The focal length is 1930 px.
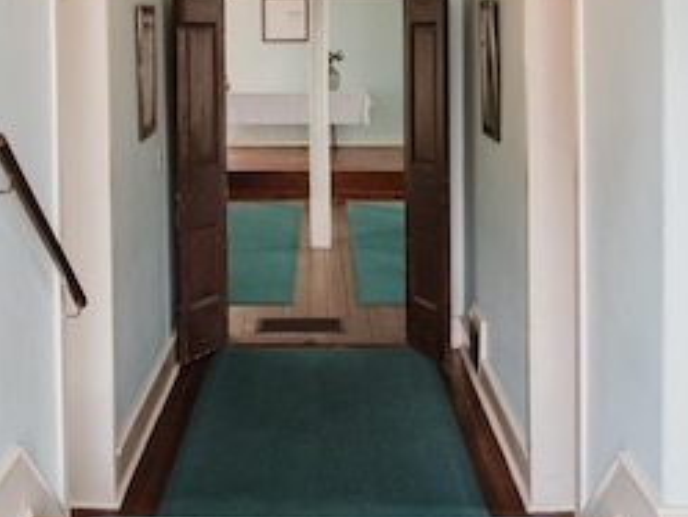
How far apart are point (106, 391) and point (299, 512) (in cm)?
82

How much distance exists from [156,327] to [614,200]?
4201mm

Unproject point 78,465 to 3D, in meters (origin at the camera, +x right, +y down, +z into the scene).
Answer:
(-0.97, 0.75, 6.99)

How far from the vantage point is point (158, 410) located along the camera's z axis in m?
8.65

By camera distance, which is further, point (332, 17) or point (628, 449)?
point (332, 17)

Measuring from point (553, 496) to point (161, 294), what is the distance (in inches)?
120

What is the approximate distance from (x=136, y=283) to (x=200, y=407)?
0.94 metres

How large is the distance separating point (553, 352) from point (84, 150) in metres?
1.81

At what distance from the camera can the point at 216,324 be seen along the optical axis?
10343mm

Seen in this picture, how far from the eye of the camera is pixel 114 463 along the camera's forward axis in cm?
704

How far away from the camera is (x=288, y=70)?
19555mm

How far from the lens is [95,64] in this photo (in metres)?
6.78

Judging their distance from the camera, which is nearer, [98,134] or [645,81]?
[645,81]

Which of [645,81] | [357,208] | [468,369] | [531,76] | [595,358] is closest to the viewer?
[645,81]

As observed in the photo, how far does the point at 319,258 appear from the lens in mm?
13827

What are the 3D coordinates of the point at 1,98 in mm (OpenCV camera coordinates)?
(-856, -401, 4798)

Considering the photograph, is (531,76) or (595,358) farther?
(531,76)

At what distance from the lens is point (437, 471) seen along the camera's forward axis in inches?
297

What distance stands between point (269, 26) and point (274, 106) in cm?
91

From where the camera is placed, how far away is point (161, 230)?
30.6ft

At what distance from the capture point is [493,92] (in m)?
8.27

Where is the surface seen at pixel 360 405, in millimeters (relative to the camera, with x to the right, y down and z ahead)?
(75, 669, 8823)

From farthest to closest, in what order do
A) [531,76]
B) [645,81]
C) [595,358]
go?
[531,76], [595,358], [645,81]
